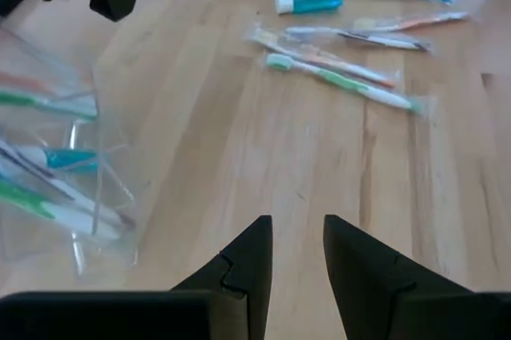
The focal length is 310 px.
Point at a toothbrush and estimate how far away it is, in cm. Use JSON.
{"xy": [280, 62], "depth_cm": 37.2}
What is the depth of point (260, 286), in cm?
7.3
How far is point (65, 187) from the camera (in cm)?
22.4
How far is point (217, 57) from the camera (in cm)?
38.0
